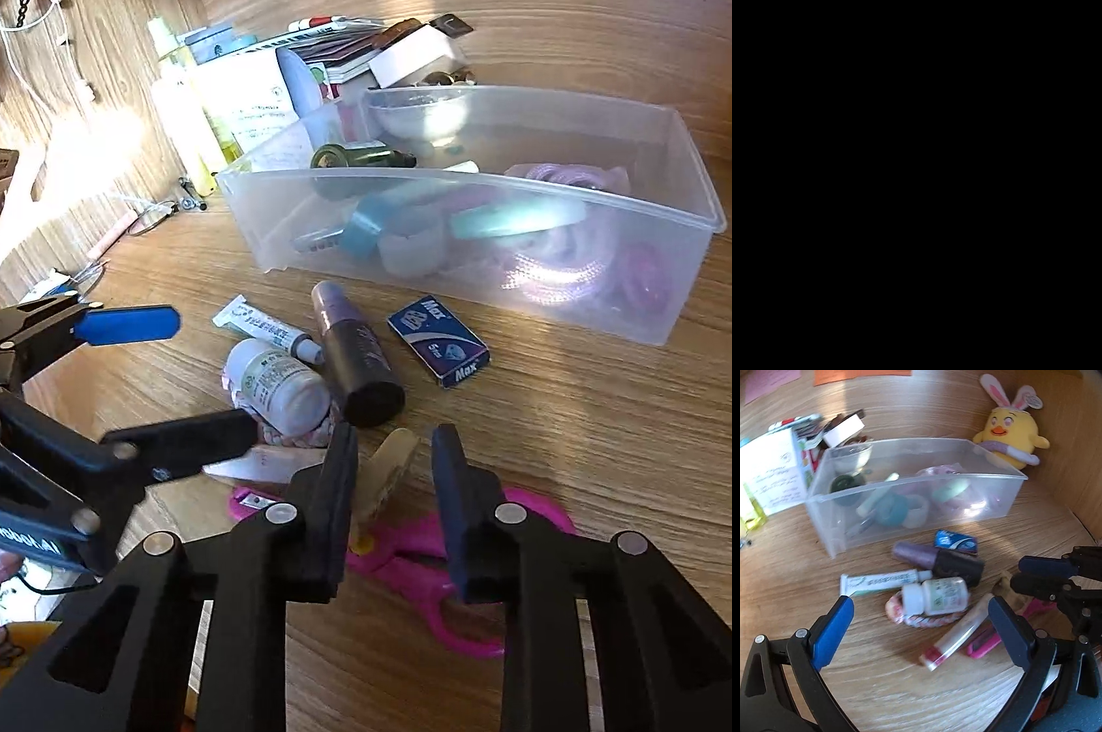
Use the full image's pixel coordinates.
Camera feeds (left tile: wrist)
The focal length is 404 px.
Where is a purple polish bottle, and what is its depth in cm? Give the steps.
Location: (351, 355)
Edge pixels: (322, 369), (378, 340)
Span in pixels = sqrt((378 - 322)^2 + (369 - 340)^2) = 63 px
Actual span ≈ 2.7 cm
Depth = focal length * actual span / span in pixels = 404 * 2.7 / 63 = 17.3 cm
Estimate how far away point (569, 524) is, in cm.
11.9
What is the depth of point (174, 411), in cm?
19.7
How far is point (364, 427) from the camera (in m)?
0.16
